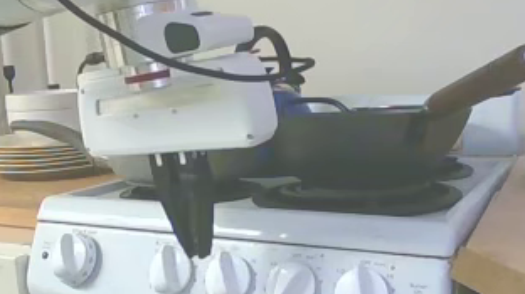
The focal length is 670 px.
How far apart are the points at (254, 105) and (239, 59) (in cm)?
3.7
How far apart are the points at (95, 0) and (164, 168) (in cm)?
16.9
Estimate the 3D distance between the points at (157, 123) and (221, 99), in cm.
7.4
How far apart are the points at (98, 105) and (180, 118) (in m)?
0.099
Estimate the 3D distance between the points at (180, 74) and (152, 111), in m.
0.054
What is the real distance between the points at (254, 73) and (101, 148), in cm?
17.8
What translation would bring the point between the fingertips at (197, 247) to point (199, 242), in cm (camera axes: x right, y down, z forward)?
0.2, -0.6, -1.3
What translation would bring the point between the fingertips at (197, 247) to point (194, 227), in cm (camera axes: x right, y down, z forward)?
-0.2, -2.1, -1.9
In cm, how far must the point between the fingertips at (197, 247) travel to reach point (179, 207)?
4.3
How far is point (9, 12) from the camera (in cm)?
49.2
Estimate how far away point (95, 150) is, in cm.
62.4
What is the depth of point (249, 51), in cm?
54.0
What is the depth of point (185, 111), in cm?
54.9
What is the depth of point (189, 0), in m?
0.547
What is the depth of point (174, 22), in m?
0.521
